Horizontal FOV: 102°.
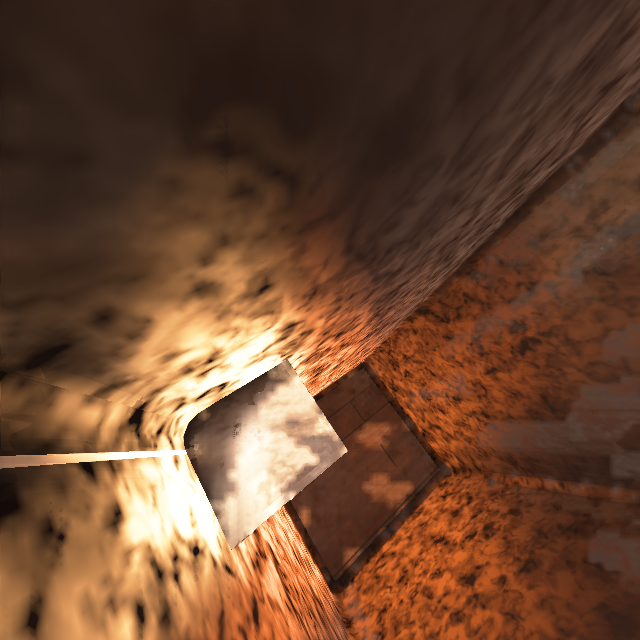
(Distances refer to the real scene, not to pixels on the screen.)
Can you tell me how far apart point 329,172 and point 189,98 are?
69mm

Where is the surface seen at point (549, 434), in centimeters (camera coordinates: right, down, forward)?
(62.1, 31.0, 69.5)

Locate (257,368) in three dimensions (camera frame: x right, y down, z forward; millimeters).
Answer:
(-78, 60, 319)

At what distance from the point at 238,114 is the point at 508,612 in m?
0.95

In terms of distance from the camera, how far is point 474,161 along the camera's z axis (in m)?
0.21

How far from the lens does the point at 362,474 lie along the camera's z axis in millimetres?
1171

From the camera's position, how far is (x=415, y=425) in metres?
1.28

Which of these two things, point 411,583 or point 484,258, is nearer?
point 484,258

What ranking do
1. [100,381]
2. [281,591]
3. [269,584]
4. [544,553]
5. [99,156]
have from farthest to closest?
[544,553] → [281,591] → [269,584] → [100,381] → [99,156]

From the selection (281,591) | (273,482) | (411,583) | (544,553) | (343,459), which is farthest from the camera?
(343,459)

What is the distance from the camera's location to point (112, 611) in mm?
108

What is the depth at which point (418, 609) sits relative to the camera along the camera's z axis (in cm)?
69.8

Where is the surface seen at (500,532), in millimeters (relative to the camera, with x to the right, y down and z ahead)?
(522, 615, 742)

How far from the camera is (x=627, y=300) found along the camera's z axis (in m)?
0.45

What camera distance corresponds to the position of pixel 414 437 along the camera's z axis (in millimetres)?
1278

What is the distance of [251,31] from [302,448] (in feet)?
1.14

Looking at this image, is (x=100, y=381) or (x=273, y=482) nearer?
(x=100, y=381)

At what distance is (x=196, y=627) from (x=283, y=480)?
154mm

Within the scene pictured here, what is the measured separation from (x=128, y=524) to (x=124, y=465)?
0.04 meters

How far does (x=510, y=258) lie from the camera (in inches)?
22.38

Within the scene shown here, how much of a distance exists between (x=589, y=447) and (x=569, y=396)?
146 mm

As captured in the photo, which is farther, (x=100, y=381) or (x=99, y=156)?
(x=100, y=381)

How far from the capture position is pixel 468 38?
11.1 centimetres
